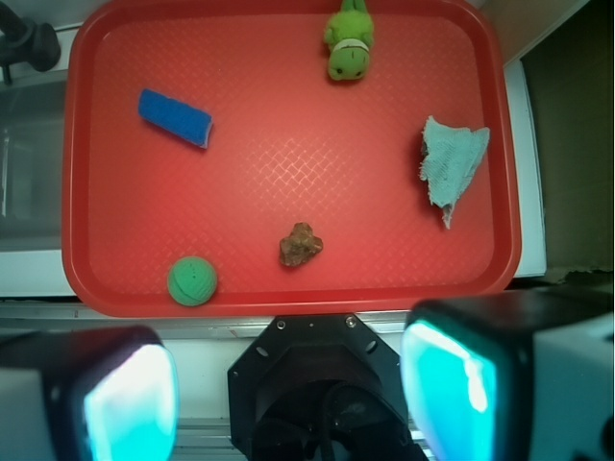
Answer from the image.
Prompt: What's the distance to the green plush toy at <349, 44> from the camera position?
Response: 261mm

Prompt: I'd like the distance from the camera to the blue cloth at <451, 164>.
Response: 256mm

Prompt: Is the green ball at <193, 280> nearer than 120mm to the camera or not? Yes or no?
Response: no

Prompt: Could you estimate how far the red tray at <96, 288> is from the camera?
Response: 272mm

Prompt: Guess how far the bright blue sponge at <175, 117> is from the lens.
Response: 272mm

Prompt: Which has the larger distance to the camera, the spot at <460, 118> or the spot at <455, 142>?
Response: the spot at <460, 118>

